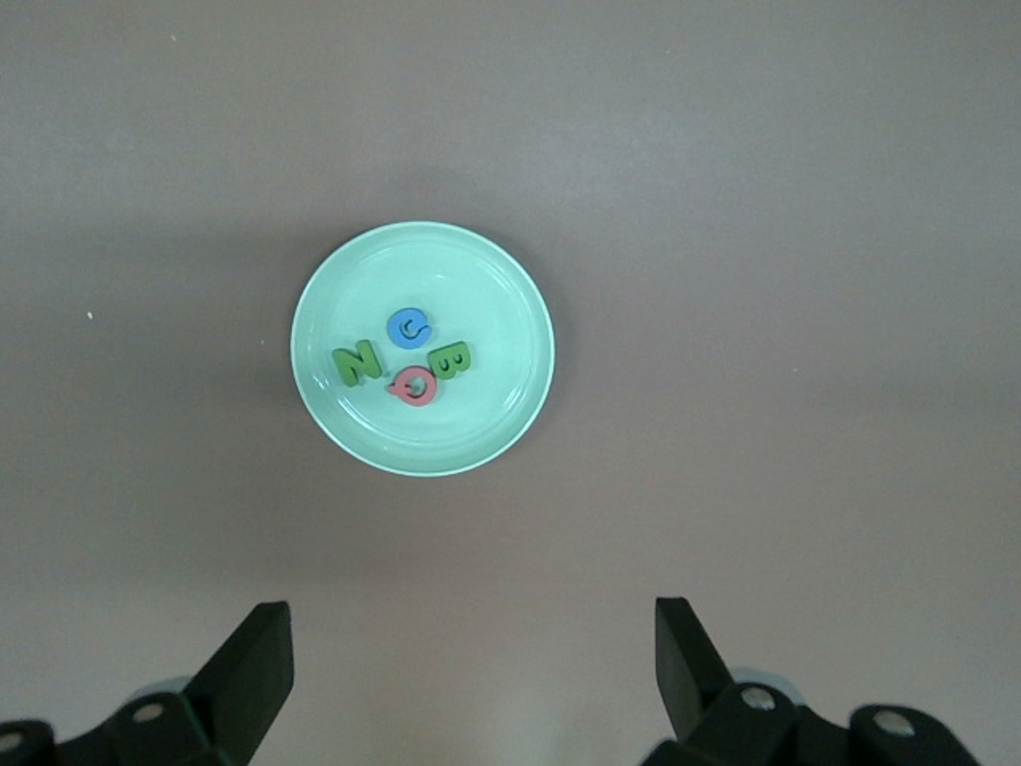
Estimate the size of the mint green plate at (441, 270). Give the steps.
Actual size ≈ 19.7 cm
Opposite edges: (305, 290), (540, 408)
Apparent size = sqrt((540 - 305)^2 + (408 - 290)^2) = 263 px
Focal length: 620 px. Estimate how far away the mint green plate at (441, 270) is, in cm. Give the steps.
Depth = focal length * actual size / apparent size = 620 * 19.7 / 263 = 46.4 cm
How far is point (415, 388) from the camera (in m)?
0.49
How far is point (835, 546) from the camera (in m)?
0.56
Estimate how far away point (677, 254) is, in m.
0.48
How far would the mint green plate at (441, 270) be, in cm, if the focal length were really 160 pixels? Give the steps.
Depth = focal length * actual size / apparent size = 160 * 19.7 / 263 = 12.0 cm
